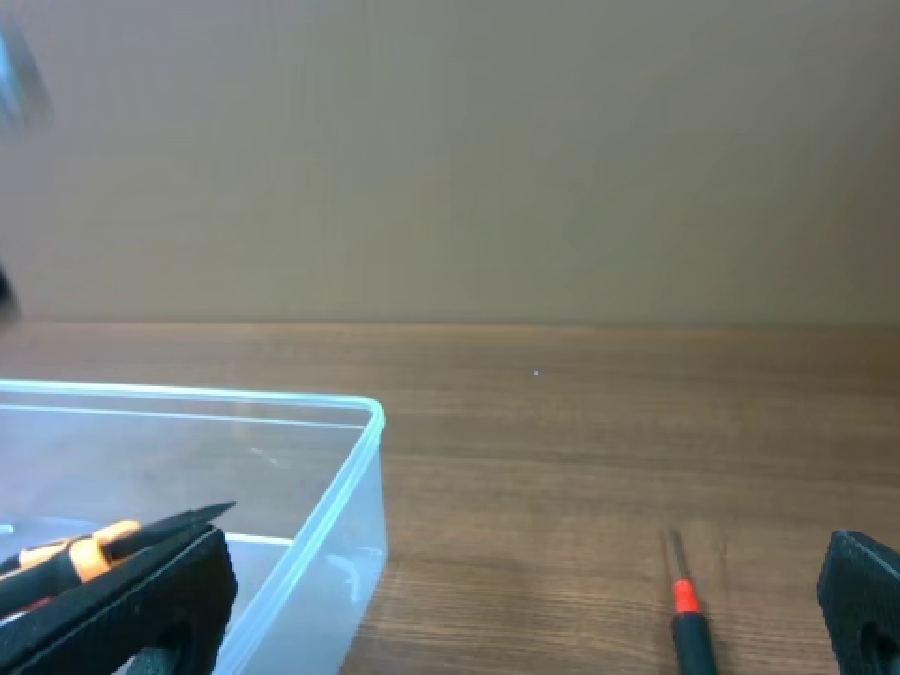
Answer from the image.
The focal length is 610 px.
### How much do the fingers need to go left or right to get in line with the container at column 66, row 458?
10.9 in to the left

### What forward distance along the gripper's axis separates the fingertips from the container at column 66, row 458?
approx. 8.8 in

